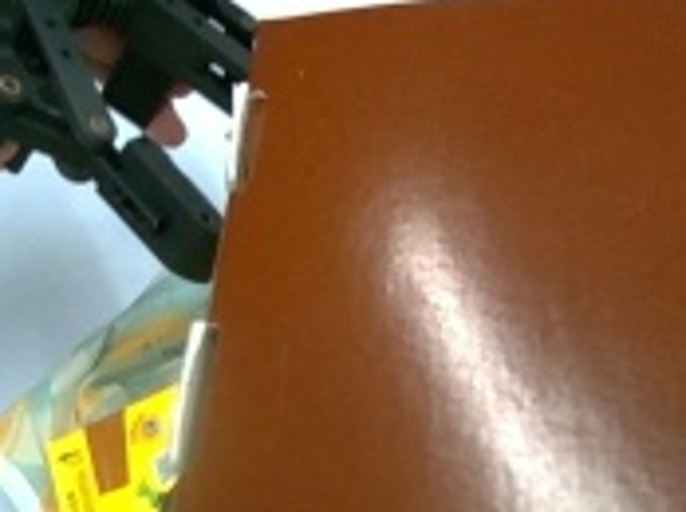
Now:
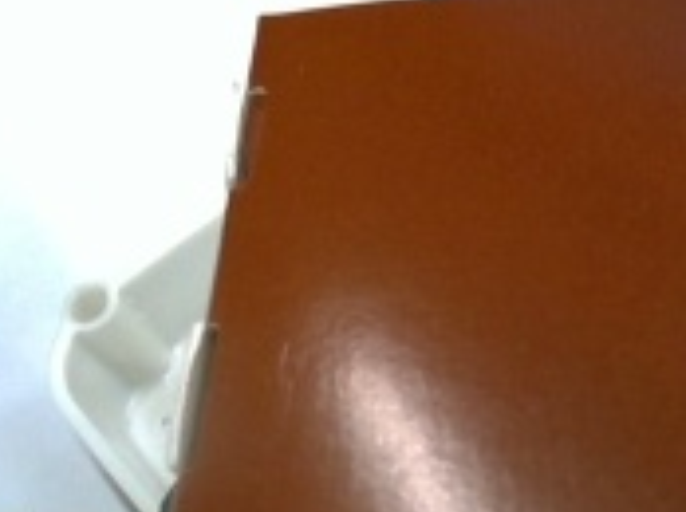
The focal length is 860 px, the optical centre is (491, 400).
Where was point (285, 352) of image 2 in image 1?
moved
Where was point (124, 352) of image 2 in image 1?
hidden
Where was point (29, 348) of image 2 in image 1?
hidden
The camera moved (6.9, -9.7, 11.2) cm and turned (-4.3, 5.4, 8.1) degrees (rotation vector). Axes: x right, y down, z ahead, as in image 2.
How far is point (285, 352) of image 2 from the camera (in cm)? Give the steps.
Same point in image 1: it moved, so can't triangulate
Estimated depth: about 7.1 cm
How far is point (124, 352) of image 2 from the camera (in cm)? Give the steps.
Same point in image 1: hidden, so can't triangulate
Estimated depth: about 25.8 cm
